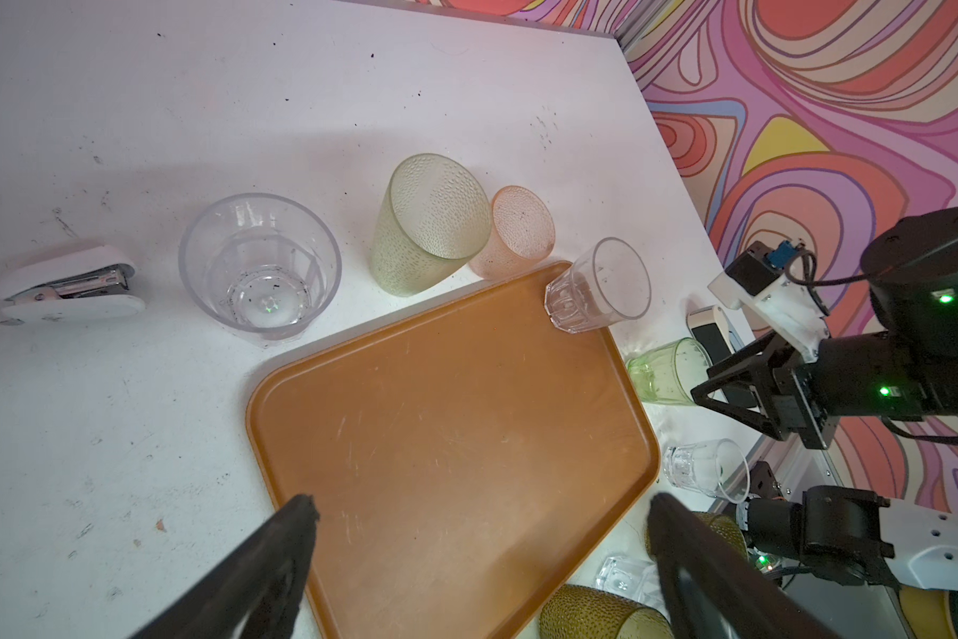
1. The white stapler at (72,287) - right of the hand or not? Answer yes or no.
No.
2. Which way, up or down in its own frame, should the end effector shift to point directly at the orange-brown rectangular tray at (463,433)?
The gripper should go down.
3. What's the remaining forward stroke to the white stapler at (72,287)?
Estimated 14.5 centimetres.
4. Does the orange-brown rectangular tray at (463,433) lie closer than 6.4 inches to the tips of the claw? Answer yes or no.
No.
